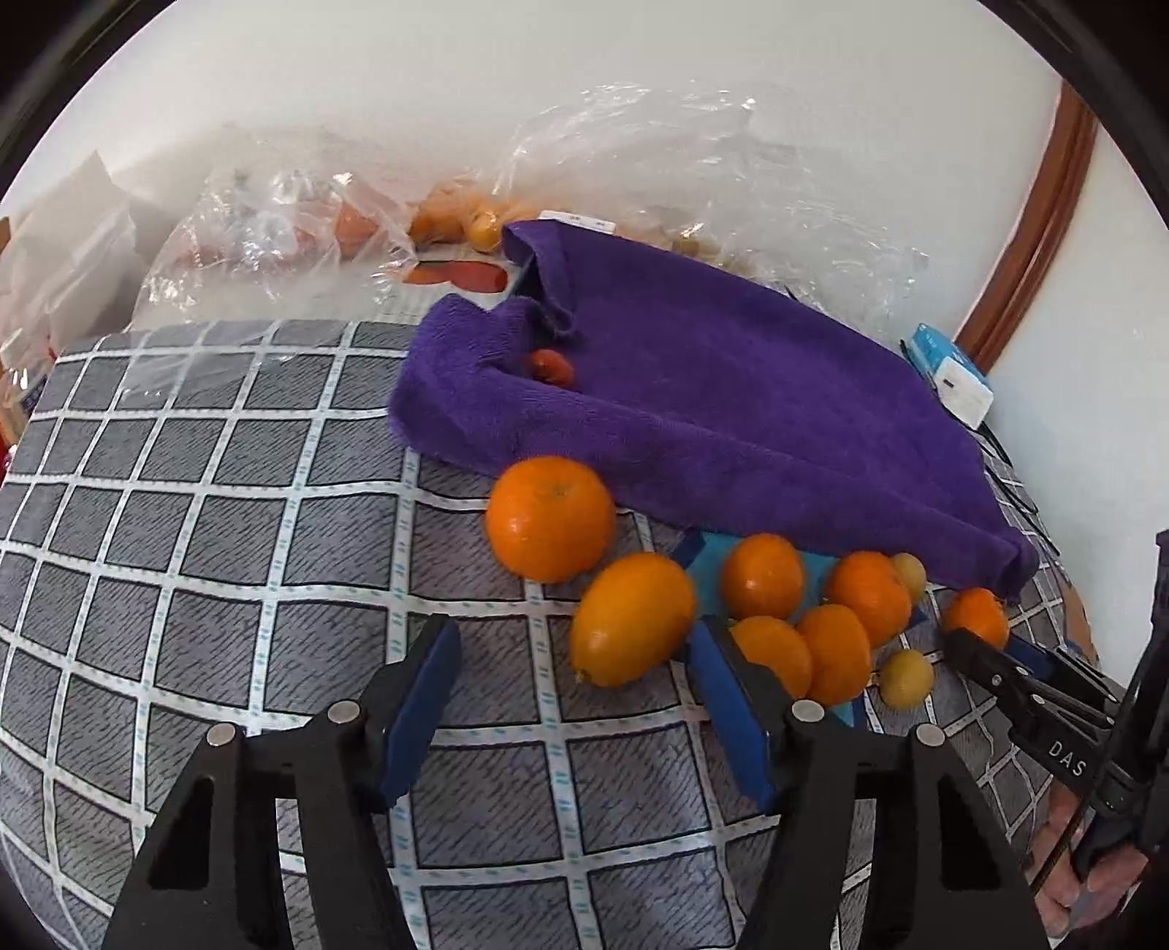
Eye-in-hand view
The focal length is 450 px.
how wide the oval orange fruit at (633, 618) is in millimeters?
The oval orange fruit at (633, 618): about 30mm.

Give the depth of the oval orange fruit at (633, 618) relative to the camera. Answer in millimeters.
Roughly 114mm.

